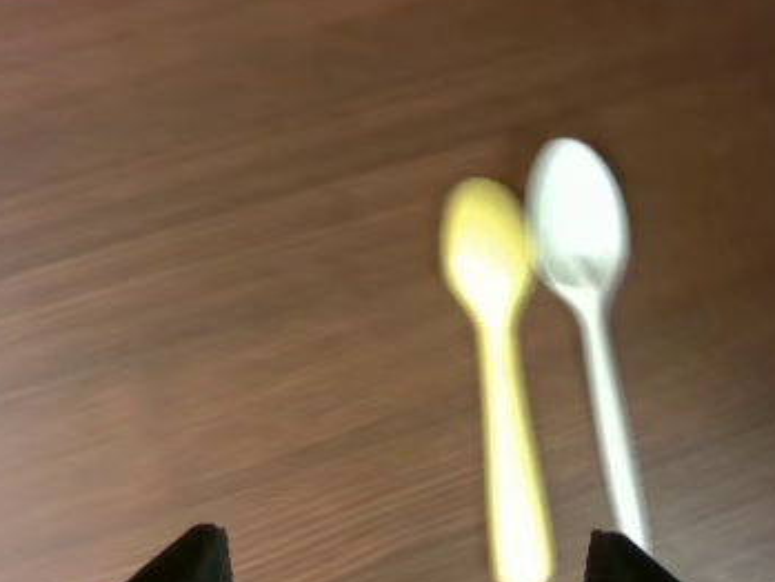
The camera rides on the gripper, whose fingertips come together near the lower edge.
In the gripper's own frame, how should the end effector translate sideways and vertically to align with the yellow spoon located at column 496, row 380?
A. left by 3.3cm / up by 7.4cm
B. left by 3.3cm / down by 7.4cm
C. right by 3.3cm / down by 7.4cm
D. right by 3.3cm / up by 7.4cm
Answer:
C
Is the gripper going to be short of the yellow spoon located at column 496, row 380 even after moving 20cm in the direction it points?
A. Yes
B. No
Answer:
B
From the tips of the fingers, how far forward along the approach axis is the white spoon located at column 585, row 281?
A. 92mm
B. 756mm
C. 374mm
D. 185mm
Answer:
D
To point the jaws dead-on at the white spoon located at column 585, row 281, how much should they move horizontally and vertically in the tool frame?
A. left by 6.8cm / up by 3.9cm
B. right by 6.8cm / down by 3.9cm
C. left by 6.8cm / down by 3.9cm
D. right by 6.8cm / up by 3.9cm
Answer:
B
